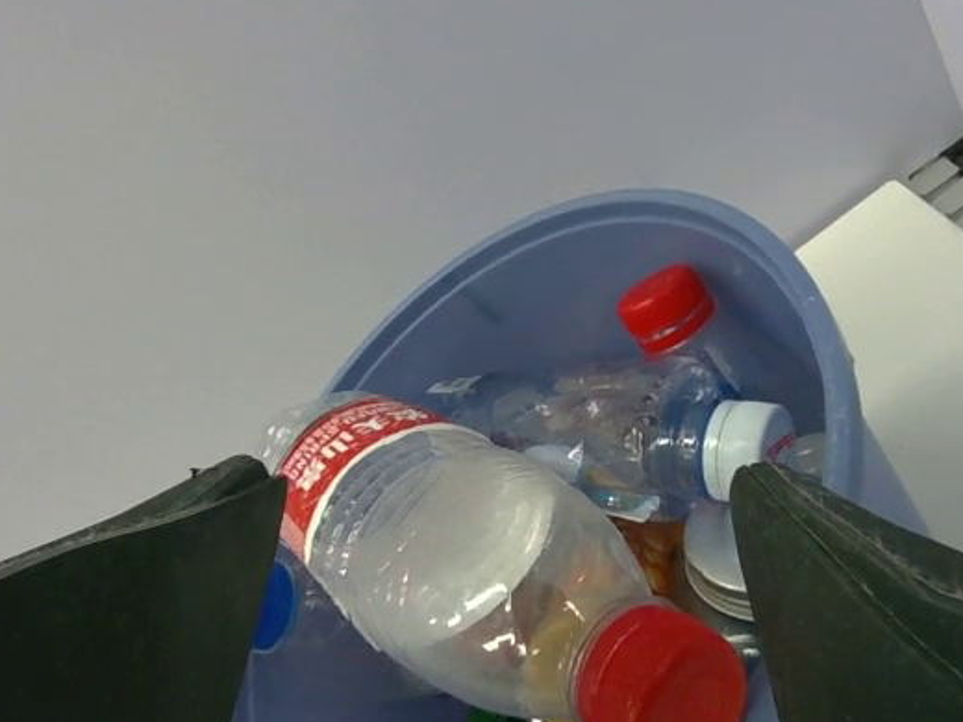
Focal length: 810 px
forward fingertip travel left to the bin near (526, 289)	16.4 centimeters
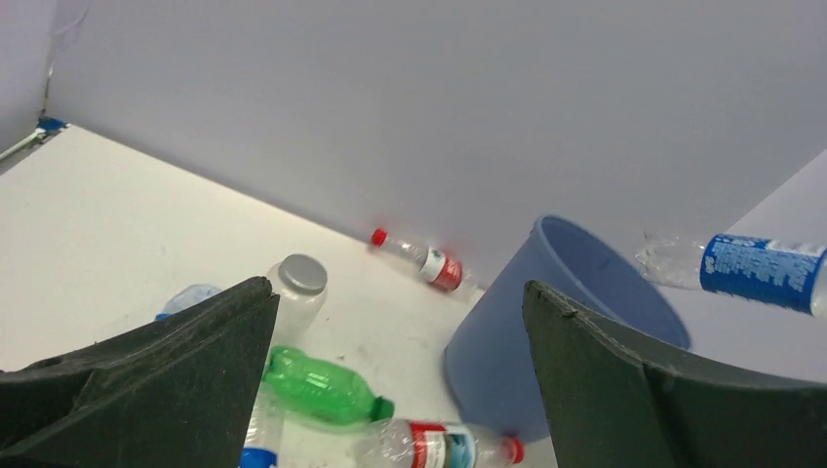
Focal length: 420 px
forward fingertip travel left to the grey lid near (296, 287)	16.0 centimeters
